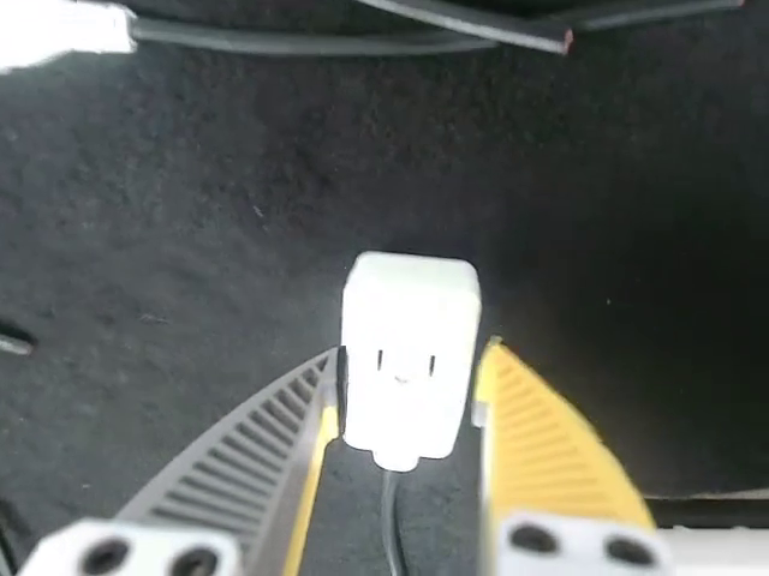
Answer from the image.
(1) The white outlet socket at (409, 348) is how far from the camera in cm? Reply in plain English.
Solution: The range from the camera to the white outlet socket at (409, 348) is 11.9 cm.
(2) Whats the length of the white outlet socket at (409, 348)
Report lengths in cm. Reply in plain English.
Solution: The actual length of the white outlet socket at (409, 348) is close to 5.2 cm.
(3) The white outlet socket at (409, 348): how wide in cm? Reply in plain English.
Solution: In reality, the white outlet socket at (409, 348) is 2.8 cm wide.
